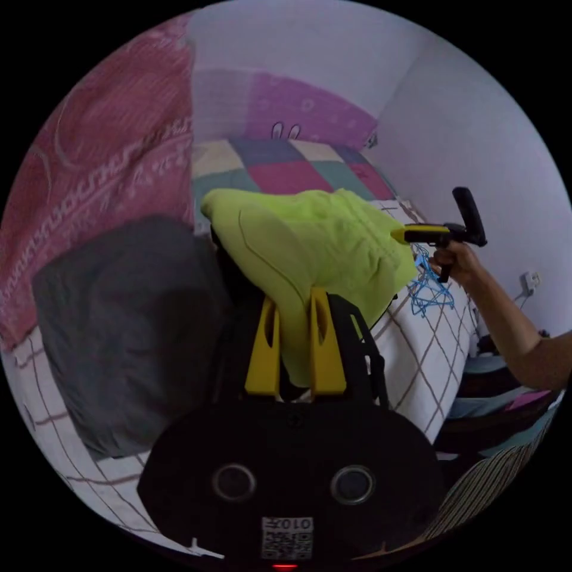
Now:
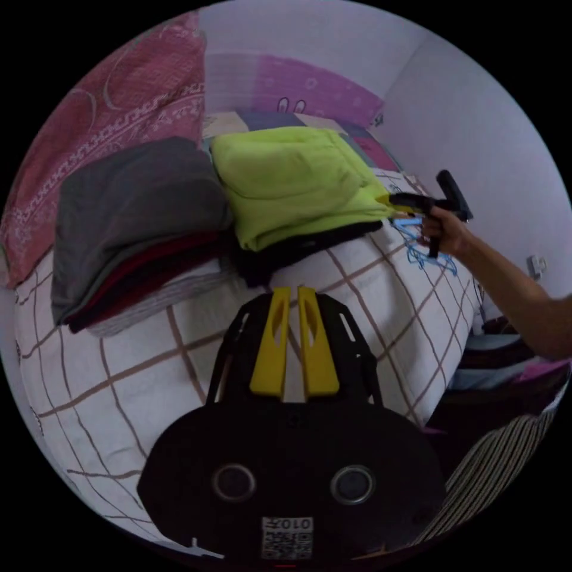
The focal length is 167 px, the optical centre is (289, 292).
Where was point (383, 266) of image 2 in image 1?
[390, 328]
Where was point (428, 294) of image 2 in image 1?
[429, 343]
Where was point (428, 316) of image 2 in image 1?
[429, 364]
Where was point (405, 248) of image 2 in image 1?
[409, 300]
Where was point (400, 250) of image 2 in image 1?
[405, 304]
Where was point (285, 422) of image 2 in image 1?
on the gripper
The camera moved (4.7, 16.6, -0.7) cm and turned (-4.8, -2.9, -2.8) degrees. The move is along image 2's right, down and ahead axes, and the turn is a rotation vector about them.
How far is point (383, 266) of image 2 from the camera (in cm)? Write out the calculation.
Same point in image 1: (390, 328)
Lens distortion: too large to triangulate
Estimated depth ≈ 44.4 cm
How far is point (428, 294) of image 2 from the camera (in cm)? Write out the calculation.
Same point in image 1: (429, 343)
Lens distortion: too large to triangulate
Estimated depth ≈ 46.9 cm
